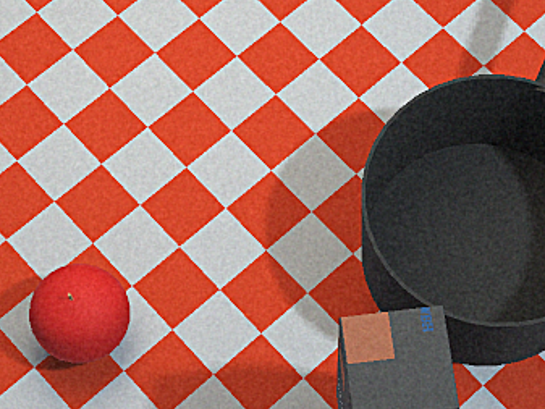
Query: What distance is the box at x=395, y=392 from the camera at, in cm? Roughly is fine.
Result: about 81 centimetres
Query: What's the range from the camera to the pot at x=503, y=194, in cm? Roughly is fine.
Result: about 107 centimetres
Query: Where along the depth axis is the surface at x=374, y=262, counting from the camera, in cm? Roughly is fine.
Result: about 96 centimetres
Query: I'd like the distance from the camera to the surface at x=371, y=99. I need it in cm. Roughly is fine.
Result: about 111 centimetres
Query: From this vantage point, how far off is the surface at x=358, y=335, in cm? Roughly is fine.
Result: about 82 centimetres
Query: How far off is the surface at x=371, y=199 from whoever took this picture, in cm? Roughly is fine.
Result: about 104 centimetres
Query: From the camera, how far is the surface at x=266, y=188, in cm? Roughly is fine.
Result: about 108 centimetres
